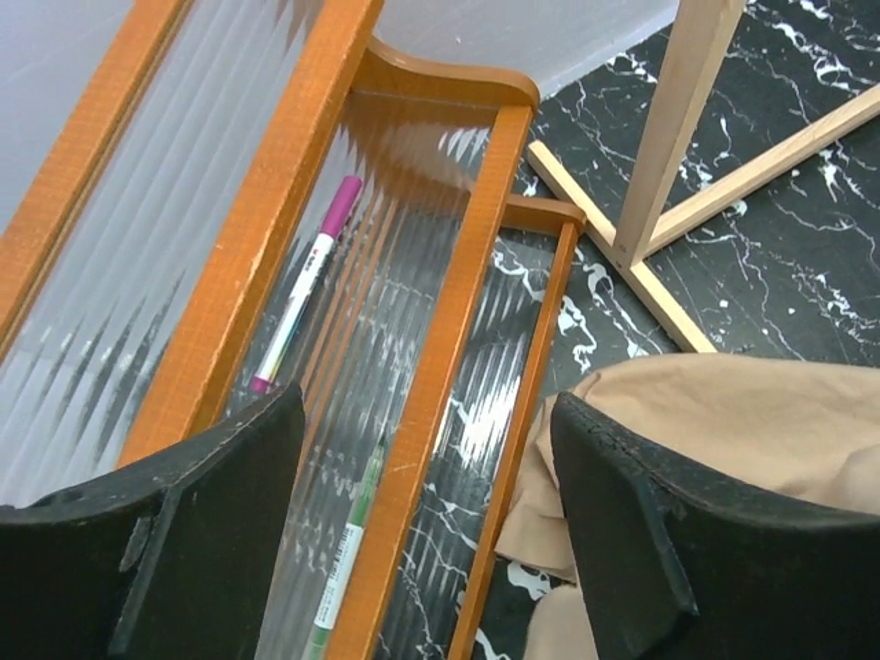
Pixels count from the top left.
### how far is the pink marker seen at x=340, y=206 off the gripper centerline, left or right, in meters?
left 0.054

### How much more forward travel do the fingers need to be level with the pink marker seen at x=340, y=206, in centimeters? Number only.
19.0

